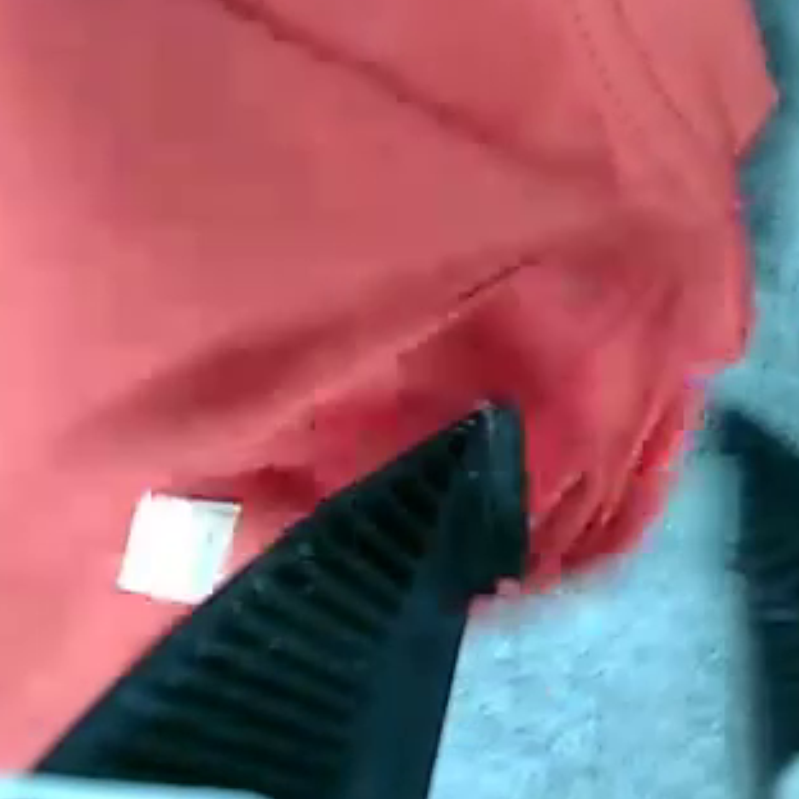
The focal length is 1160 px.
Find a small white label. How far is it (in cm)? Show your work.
Position in the image: (172, 546)
Edges: (127, 537), (233, 559)
Size in the image = sqrt((233 - 127)**2 + (559 - 537)**2) = 108 px
Real size ~ 1.6 cm
Depth = focal length * real size / size in the image = 1160 * 1.6 / 108 = 17.2 cm
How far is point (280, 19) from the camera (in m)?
0.167
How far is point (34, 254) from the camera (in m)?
0.164
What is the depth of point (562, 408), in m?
0.174
